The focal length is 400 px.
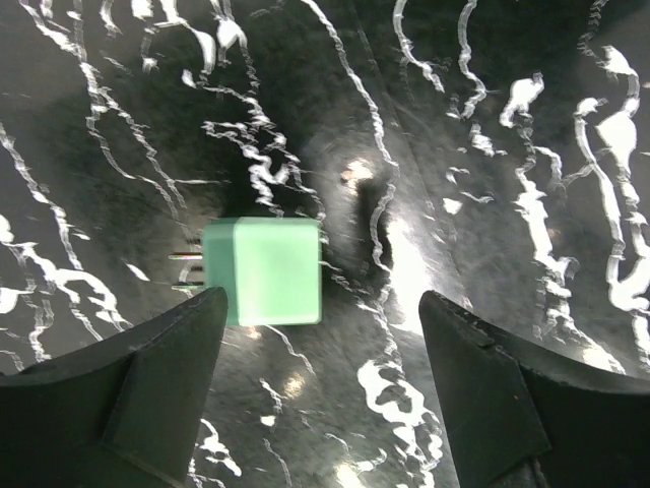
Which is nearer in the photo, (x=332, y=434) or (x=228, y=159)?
(x=228, y=159)

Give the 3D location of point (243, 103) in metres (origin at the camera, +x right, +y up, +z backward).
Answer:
(-0.034, 0.059, -0.163)

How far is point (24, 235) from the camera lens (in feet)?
0.557

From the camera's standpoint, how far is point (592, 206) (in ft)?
0.597

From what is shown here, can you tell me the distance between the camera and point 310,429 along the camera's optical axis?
0.658 feet

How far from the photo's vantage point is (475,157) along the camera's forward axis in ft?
0.568

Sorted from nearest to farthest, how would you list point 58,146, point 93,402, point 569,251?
point 93,402
point 58,146
point 569,251

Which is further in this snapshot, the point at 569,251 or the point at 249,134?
the point at 569,251

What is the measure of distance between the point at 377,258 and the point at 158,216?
98 millimetres

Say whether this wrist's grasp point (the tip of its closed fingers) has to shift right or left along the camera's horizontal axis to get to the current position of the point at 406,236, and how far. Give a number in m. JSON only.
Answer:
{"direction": "right", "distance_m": 0.038}

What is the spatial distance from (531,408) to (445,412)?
0.051 meters

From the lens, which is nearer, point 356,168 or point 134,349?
point 134,349

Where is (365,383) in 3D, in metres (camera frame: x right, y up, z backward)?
(0.019, -0.068, -0.196)

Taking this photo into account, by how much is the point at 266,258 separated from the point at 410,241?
69 mm

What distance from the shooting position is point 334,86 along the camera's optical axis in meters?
0.163

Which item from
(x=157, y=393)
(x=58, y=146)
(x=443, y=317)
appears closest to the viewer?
(x=157, y=393)

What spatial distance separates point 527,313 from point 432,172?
3.38 inches

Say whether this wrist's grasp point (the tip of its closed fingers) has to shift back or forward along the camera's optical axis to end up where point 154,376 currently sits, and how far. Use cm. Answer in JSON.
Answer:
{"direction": "back", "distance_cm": 6.2}

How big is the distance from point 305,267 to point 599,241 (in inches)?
5.61

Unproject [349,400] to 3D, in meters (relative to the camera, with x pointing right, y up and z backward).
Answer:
(0.012, -0.076, -0.198)

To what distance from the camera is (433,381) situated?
0.192 m

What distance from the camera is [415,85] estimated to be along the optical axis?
16.5 centimetres

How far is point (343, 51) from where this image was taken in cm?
16.0

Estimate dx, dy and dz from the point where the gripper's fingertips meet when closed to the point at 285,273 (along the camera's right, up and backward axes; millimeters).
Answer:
(-14, 9, -3)

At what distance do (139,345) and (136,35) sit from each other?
13.0 centimetres

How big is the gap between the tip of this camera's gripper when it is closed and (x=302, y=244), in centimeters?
2.2

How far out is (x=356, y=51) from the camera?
160 millimetres
